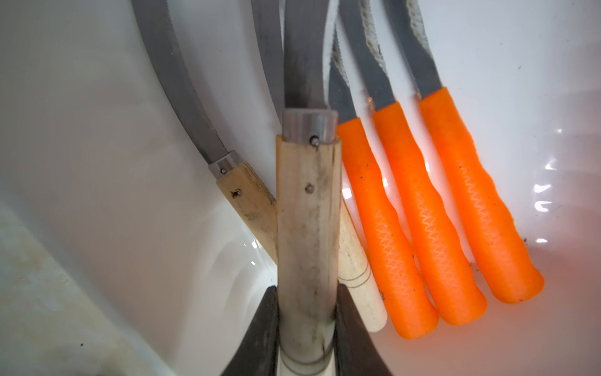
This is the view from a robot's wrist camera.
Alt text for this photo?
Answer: Gripper holding a wooden-handled blade above others
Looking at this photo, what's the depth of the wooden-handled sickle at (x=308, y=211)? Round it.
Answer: About 6 centimeters
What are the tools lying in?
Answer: A glossy white container
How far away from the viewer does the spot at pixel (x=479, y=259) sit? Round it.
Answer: About 14 centimeters
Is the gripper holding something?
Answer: Yes, its dark fingers are closed around a wooden handle.
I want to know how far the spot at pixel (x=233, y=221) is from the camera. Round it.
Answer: About 13 centimeters
